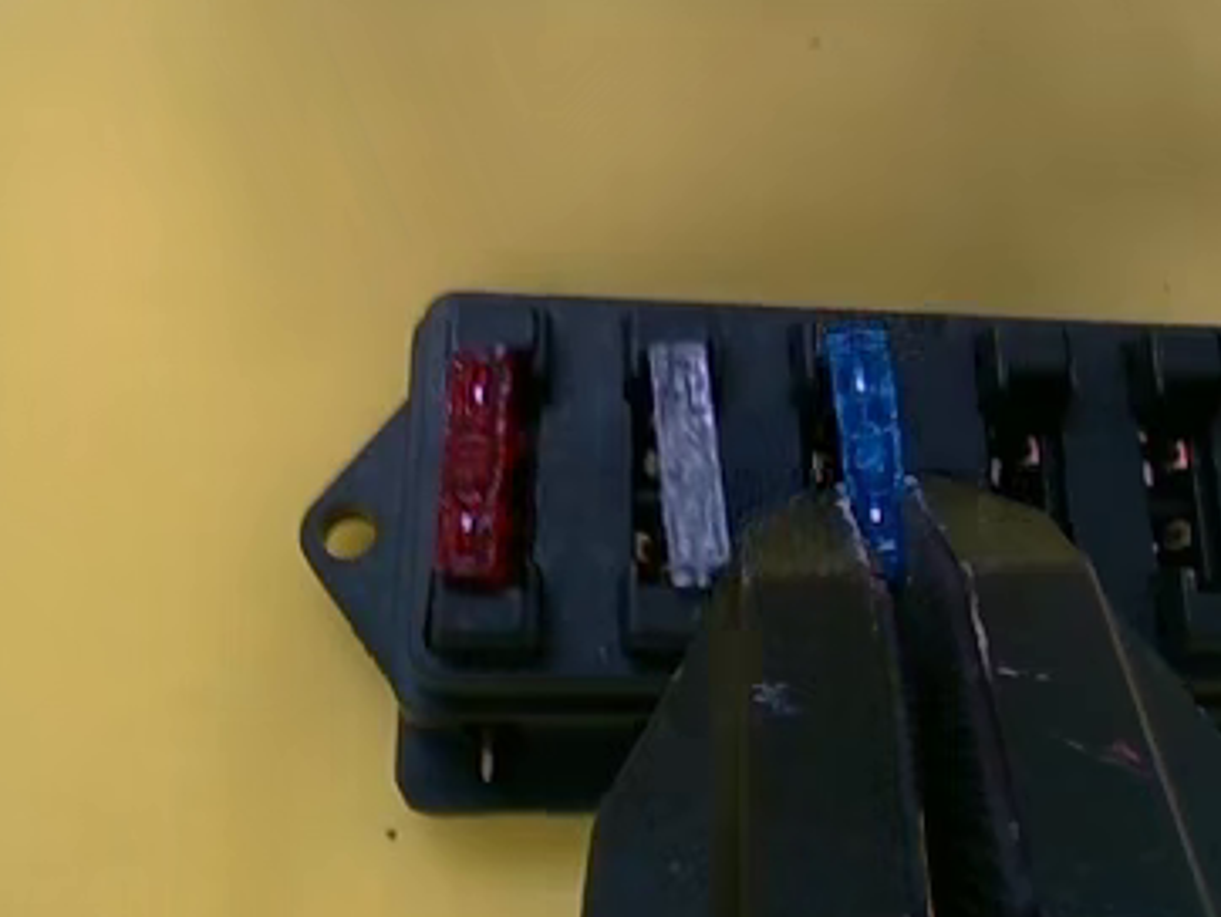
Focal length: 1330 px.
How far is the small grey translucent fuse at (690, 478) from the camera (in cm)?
11.4
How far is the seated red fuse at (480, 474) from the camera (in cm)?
11.4
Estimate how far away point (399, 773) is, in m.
0.11
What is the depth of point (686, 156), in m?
0.14
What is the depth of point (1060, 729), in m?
0.07
